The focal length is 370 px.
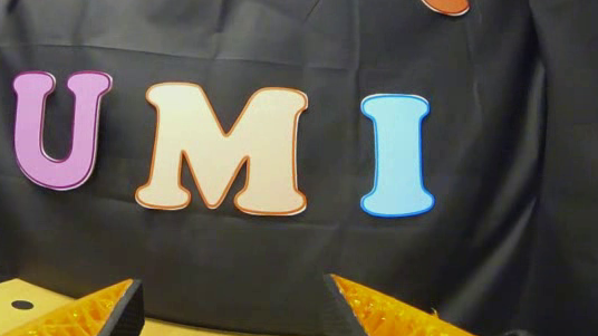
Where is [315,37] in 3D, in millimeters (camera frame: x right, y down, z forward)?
(48, -357, 820)

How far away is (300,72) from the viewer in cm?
81.0

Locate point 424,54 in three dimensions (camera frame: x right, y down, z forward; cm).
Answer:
(33.3, -31.5, 83.7)

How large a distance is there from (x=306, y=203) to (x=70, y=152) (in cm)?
55.9

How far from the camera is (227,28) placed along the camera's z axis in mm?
795

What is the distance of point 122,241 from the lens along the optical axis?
28.94 inches

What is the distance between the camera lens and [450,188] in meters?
0.817

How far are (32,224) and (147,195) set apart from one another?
0.334 metres

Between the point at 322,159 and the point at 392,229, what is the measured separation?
0.810 ft

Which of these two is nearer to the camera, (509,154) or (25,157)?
(25,157)

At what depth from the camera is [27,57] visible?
2.297 ft

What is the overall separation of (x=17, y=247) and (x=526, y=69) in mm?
1486

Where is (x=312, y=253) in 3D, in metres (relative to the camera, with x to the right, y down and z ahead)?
(0.036, 0.219, 0.784)

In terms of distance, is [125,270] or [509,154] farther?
[509,154]

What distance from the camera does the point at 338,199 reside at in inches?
31.42

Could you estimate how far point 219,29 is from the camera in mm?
791

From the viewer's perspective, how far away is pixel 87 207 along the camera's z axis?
721 mm

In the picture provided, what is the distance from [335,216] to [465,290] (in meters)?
0.468

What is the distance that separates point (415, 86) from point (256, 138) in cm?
41.6

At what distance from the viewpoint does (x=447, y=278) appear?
0.838 metres
